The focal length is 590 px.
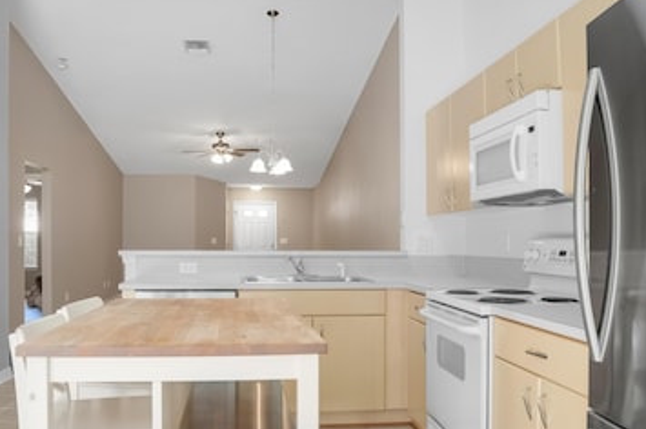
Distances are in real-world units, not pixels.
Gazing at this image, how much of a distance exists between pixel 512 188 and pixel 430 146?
1.35 meters

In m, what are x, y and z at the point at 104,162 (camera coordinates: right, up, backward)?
(-3.46, 0.81, -9.26)

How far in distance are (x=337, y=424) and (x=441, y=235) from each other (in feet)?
4.70

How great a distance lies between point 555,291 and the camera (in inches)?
111

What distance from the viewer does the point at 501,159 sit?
8.90 ft

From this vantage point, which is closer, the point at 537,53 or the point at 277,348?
the point at 277,348

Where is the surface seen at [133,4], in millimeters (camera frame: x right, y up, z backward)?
(-1719, 1892, -5399)

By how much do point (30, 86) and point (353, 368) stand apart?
14.8ft

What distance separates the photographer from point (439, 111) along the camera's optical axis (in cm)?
374

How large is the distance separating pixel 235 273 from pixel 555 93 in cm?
237

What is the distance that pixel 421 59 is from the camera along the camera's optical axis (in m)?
4.08

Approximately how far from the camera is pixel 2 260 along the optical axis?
4.30 meters

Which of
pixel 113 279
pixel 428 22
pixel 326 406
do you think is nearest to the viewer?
pixel 326 406

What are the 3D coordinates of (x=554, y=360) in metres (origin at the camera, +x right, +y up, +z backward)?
(0.70, -0.45, -1.82)

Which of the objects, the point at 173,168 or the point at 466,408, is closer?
the point at 466,408

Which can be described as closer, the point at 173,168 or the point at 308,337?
the point at 308,337

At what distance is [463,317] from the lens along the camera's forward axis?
2.46 m

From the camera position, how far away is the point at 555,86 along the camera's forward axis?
240 cm

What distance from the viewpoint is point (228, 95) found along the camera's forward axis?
751cm

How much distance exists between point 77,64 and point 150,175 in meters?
4.42

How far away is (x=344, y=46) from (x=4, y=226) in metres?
3.76

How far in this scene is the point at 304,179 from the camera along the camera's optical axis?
12.0 m

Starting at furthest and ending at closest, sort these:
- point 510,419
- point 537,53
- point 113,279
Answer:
1. point 113,279
2. point 537,53
3. point 510,419
